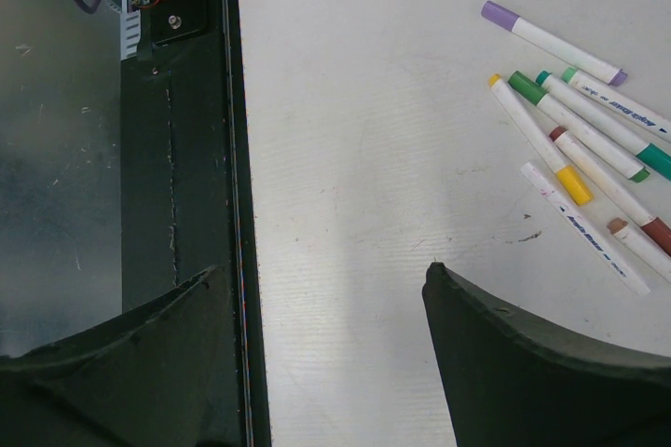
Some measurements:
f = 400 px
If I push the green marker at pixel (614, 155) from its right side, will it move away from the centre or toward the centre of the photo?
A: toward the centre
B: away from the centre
A
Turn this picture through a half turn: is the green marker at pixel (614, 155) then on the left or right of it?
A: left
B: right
A
